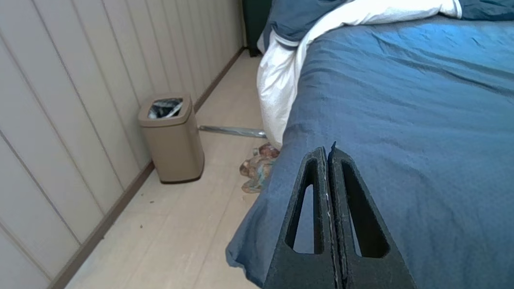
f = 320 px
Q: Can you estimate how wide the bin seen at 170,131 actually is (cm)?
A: 15.7 cm
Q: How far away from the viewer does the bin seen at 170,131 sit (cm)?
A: 95.1 cm
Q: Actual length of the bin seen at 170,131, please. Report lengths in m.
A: 0.295 m
